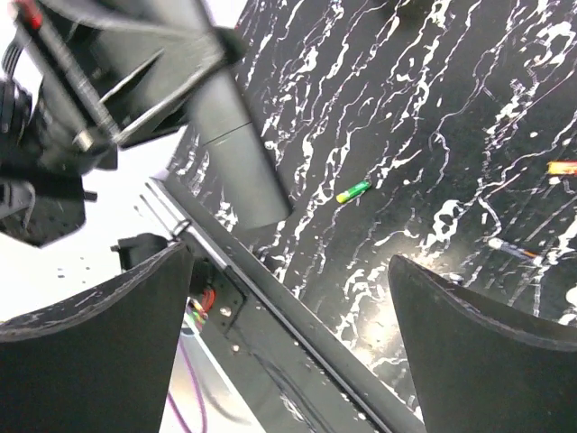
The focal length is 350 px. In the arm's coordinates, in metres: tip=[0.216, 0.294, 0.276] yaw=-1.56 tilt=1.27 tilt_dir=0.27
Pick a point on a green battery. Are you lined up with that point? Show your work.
Green battery: at (361, 187)
Where the gripper would land if lowered straight down: (464, 301)
Gap right in the picture ≈ -0.092 m
Gap up in the picture ≈ 0.140 m
Picture right, in the arm's axes = (cos(yaw), sin(yaw)) = (cos(-1.56), sin(-1.56)) = (0.011, -1.000)
Picture up, in the arm's axes = (-sin(yaw), cos(yaw)) = (1.000, 0.011)
Move = gap right × picture right + gap up × picture up = -0.092 × (0.011, -1.000) + 0.140 × (1.000, 0.011) = (0.139, 0.094) m
Goal = tip + move = (0.216, 0.294) + (0.139, 0.094) = (0.355, 0.388) m
Length of the move = √(0.139² + 0.094²) = 0.168 m
Lined up (within 0.02 m)? 0.168 ≥ 0.02, so no
